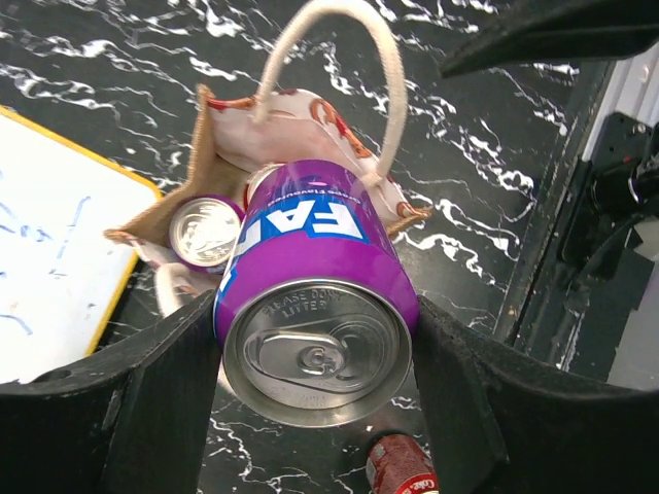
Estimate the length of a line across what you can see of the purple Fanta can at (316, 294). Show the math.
Real size: about 6.0 cm
Edges: (222, 279), (418, 311)
Apparent size = sqrt((418 - 222)^2 + (311 - 279)^2) = 199 px
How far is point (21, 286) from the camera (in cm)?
34.3
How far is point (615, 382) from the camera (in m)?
0.459
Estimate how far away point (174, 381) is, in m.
0.091
